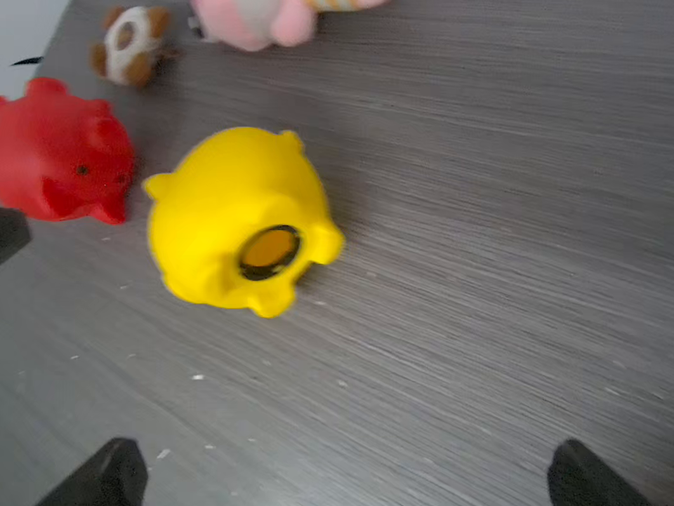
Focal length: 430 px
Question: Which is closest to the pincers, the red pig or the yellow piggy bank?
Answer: the yellow piggy bank

